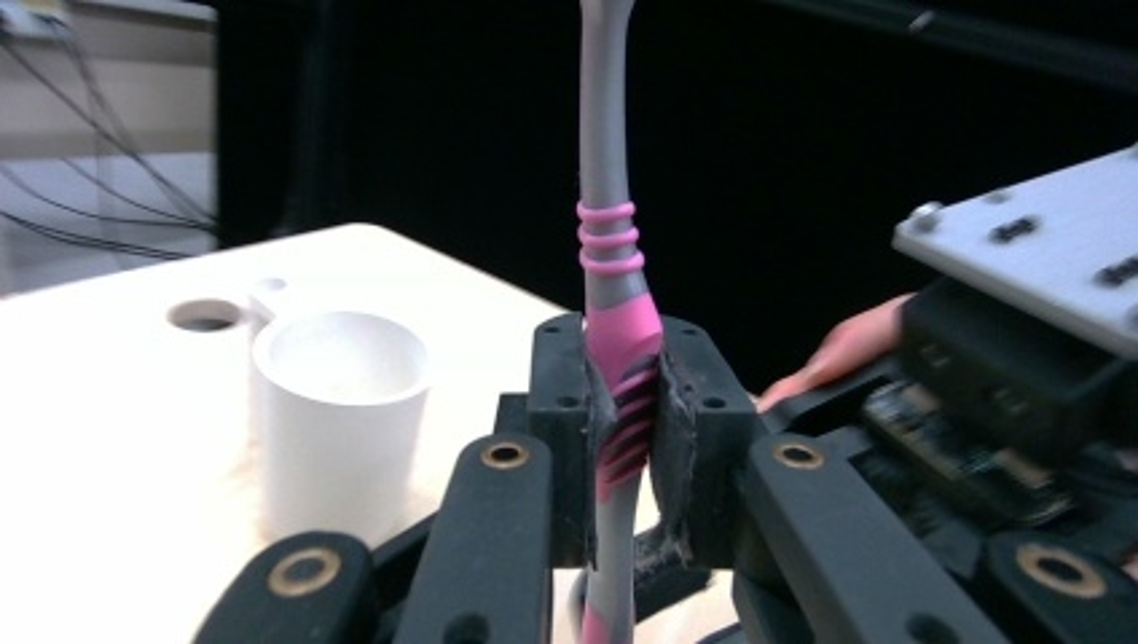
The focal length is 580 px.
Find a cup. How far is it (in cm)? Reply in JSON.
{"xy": [336, 360], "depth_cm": 29.0}
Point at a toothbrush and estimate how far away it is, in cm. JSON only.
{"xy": [621, 317], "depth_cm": 9.0}
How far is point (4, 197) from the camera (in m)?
1.688
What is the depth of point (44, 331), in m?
0.361
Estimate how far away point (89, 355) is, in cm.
35.1
